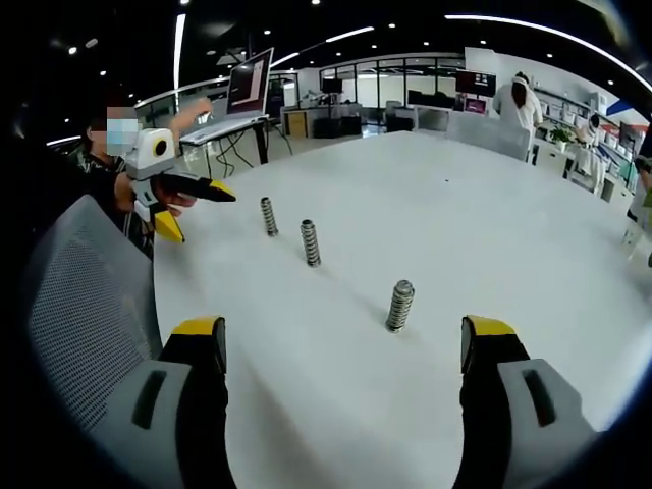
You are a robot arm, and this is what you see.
Prompt: From the camera, how far is the spot at pixel [256, 331]?
Response: Measured from the camera, the spot at pixel [256, 331] is 185 millimeters away.

Prompt: Compute the depth of the spot at pixel [391, 248] in camera coordinates.
Response: Looking through the camera, the spot at pixel [391, 248] is about 295 millimeters away.

Prompt: What distance is the spot at pixel [262, 266] from the camera at?
Response: The camera sees the spot at pixel [262, 266] at a depth of 274 millimeters.

Prompt: Looking at this photo, would you say the spot at pixel [311, 213] is nearer to the camera than the spot at pixel [330, 387]?
Response: no

